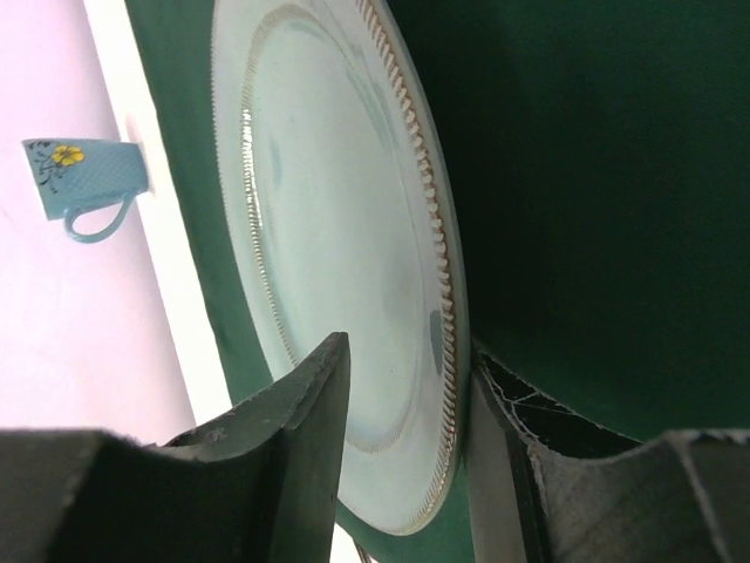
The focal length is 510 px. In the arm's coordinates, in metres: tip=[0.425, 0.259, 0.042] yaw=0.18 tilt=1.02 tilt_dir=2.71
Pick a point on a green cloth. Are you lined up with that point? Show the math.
Green cloth: pixel (672, 134)
Where the gripper would land if lowered vertically: (429, 330)
Gap right in the picture ≈ 0.058 m
Gap up in the picture ≈ 0.062 m
Picture right, in the arm's axes = (cos(yaw), sin(yaw)) = (cos(0.18), sin(0.18)) = (0.984, 0.179)
Picture up, in the arm's axes = (-sin(yaw), cos(yaw)) = (-0.179, 0.984)
Move = gap right × picture right + gap up × picture up = 0.058 × (0.984, 0.179) + 0.062 × (-0.179, 0.984) = (0.046, 0.071) m
Target = tip + move = (0.425, 0.259) + (0.046, 0.071) = (0.471, 0.330) m
Distance to move = √(0.046² + 0.071²) = 0.085 m
Lined up (within 0.02 m)? 0.085 ≥ 0.02, so no
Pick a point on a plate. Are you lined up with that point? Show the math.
Plate: pixel (340, 214)
Where the gripper would land if lowered vertically: (429, 330)
Gap right in the picture ≈ -0.060 m
Gap up in the picture ≈ 0.023 m
Picture right, in the arm's axes = (cos(yaw), sin(yaw)) = (cos(0.18), sin(0.18)) = (0.984, 0.179)
Picture up, in the arm's axes = (-sin(yaw), cos(yaw)) = (-0.179, 0.984)
Move = gap right × picture right + gap up × picture up = -0.060 × (0.984, 0.179) + 0.023 × (-0.179, 0.984) = (-0.063, 0.012) m
Target = tip + move = (0.425, 0.259) + (-0.063, 0.012) = (0.362, 0.271) m
Distance to move = √((-0.063)² + 0.012²) = 0.064 m
Lined up (within 0.02 m)? 0.064 ≥ 0.02, so no
